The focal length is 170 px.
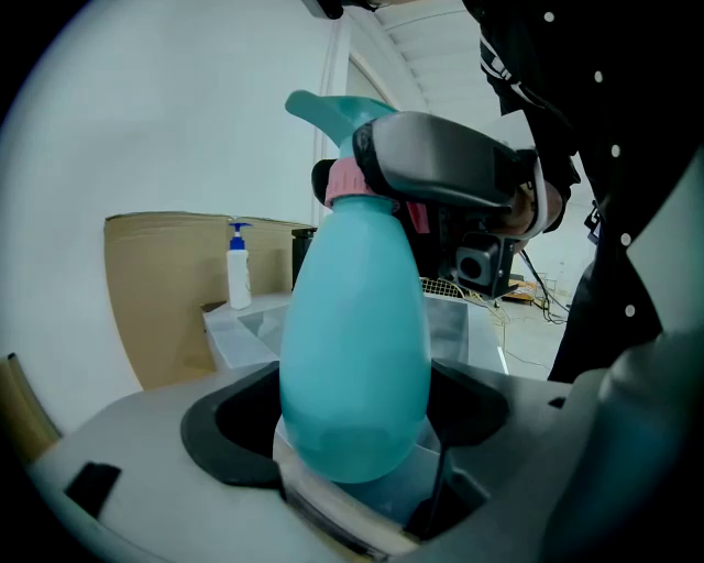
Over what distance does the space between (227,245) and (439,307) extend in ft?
1.891

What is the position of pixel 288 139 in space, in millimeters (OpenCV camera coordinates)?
(-219, -470, 437)

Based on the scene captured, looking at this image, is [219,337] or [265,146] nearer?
[219,337]

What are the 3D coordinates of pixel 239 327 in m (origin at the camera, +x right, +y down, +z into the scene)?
(-0.179, 0.075, 0.223)

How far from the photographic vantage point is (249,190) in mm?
378

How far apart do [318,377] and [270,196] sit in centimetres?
52.5

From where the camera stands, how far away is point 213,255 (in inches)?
12.41

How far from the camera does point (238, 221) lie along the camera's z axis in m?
0.356

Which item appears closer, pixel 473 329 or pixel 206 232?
pixel 473 329

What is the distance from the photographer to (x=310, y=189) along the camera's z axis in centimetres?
55.2

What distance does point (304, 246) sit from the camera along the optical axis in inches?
16.13

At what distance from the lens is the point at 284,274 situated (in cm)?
47.5

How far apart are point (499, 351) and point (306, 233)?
1.462ft

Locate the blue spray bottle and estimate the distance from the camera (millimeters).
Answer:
(353, 362), 58 millimeters

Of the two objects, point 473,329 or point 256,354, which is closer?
point 256,354

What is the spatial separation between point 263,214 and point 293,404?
494mm

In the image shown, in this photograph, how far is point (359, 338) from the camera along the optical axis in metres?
0.059

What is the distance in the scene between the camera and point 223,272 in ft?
1.104
